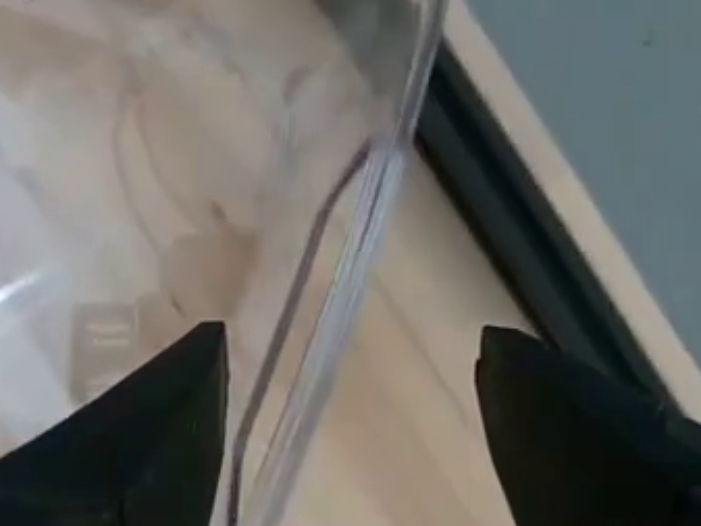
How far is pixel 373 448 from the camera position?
22.2 centimetres

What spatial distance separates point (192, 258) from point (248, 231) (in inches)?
0.77

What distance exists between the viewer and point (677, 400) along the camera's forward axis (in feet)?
0.747

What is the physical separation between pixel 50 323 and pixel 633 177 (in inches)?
8.28

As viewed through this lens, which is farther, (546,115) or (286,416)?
(546,115)

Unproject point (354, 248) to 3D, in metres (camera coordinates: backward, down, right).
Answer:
(-0.221, -0.005, 0.001)

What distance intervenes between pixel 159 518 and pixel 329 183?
0.158 m

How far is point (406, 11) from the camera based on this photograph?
0.704 feet

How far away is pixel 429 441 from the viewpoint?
0.742ft

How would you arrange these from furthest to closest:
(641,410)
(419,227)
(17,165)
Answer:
(419,227), (17,165), (641,410)

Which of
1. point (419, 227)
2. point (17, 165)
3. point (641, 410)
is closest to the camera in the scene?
point (641, 410)

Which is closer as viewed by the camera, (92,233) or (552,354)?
(552,354)

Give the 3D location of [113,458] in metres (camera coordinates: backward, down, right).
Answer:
(-0.063, 0.018, -0.022)

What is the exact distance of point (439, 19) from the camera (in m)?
0.212

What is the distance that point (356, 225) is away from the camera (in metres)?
0.221

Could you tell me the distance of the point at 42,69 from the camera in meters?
0.201

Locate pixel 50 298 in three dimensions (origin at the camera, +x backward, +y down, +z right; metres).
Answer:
(-0.201, 0.011, -0.092)

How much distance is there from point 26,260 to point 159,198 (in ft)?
0.146

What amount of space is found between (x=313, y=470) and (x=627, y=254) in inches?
5.38

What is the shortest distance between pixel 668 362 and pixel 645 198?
2.51 inches

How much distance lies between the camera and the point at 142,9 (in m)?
0.207

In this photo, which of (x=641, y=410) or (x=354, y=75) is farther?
(x=354, y=75)

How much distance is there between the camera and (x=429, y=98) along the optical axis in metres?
0.214
